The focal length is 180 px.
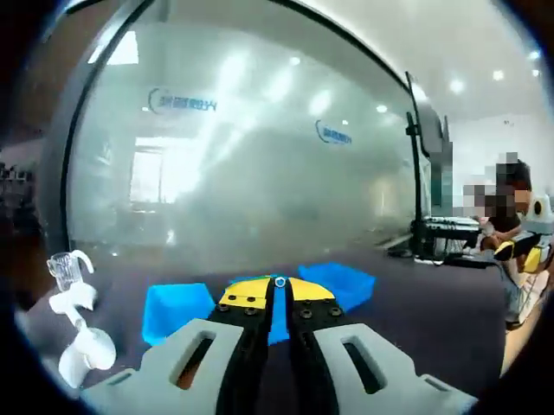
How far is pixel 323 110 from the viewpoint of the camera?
0.741 meters

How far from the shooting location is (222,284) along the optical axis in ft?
1.388

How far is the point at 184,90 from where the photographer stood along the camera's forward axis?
0.453 m

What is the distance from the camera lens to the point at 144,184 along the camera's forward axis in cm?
41.2

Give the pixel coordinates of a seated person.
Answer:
(505,216)

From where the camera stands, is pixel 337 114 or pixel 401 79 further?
pixel 401 79

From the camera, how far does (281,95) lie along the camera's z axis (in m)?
0.633

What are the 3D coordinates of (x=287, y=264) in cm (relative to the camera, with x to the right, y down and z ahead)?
(1.8, 23.0, 61.7)

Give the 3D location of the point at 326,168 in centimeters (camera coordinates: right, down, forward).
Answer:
(18.3, -12.9, 74.2)

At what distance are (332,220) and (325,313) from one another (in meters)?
0.719

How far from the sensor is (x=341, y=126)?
79.9cm

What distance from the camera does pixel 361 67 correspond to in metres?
0.965

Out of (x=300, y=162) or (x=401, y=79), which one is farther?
(x=401, y=79)

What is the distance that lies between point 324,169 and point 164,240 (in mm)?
637

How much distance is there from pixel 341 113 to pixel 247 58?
0.512 metres

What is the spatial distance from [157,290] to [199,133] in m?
0.437

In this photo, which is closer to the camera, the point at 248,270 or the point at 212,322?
the point at 212,322

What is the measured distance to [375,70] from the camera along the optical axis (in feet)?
3.543

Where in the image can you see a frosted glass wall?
(260,172)
